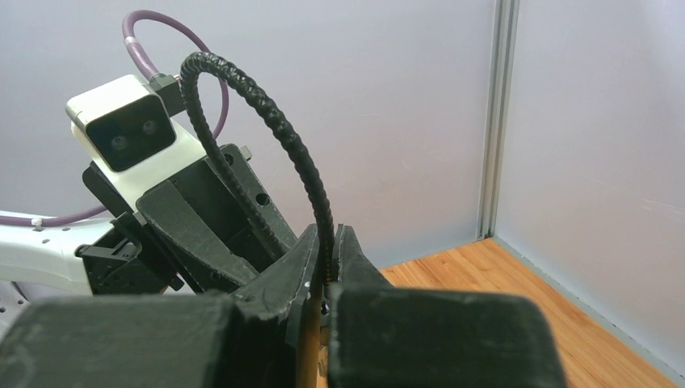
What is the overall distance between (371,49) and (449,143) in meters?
0.28

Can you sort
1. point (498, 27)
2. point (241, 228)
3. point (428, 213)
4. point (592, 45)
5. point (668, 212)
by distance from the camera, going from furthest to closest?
point (428, 213) > point (498, 27) > point (592, 45) > point (668, 212) > point (241, 228)

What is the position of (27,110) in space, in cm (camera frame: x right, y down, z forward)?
(-49.5, -12.9, 54.4)

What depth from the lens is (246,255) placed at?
21.9 cm

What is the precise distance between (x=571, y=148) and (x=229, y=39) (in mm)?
639

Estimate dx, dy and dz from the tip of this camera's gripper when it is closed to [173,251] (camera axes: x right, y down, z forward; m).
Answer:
(-0.085, 0.015, 0.040)

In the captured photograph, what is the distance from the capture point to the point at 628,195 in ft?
1.80

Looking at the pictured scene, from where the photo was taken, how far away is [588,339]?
0.58 metres

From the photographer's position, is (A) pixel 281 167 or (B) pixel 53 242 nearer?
(B) pixel 53 242

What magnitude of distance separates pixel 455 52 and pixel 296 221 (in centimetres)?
48.3

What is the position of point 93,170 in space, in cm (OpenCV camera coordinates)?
(-19.0, -1.7, 26.6)

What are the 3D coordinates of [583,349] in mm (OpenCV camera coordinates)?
(405, 261, 567)

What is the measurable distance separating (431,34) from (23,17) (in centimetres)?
66.7

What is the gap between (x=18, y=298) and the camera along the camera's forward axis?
1.251ft

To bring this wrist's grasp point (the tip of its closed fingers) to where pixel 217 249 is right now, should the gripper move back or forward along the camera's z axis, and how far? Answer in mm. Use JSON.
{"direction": "forward", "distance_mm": 34}

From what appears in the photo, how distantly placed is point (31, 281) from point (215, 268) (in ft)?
0.86

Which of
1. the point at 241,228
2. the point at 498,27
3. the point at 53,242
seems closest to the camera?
the point at 241,228

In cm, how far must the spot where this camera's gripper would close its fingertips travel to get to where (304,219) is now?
61.4

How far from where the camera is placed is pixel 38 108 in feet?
1.80

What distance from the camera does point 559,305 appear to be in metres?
0.65

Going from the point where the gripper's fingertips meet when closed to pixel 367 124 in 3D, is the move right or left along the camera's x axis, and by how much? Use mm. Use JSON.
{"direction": "right", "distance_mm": 66}

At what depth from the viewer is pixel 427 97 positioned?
0.73m

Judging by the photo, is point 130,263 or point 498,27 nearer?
point 130,263

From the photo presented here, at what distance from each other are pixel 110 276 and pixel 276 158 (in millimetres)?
433

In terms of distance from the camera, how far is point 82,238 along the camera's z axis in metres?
0.31

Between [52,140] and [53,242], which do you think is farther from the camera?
[52,140]

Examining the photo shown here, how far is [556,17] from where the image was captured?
0.60 metres
